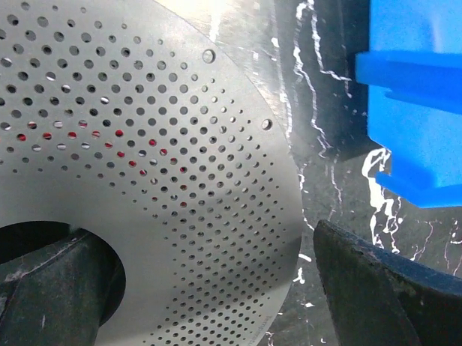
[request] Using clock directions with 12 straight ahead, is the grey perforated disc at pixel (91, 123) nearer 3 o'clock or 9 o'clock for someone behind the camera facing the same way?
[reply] 9 o'clock
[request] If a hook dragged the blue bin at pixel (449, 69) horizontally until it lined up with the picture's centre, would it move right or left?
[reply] Left
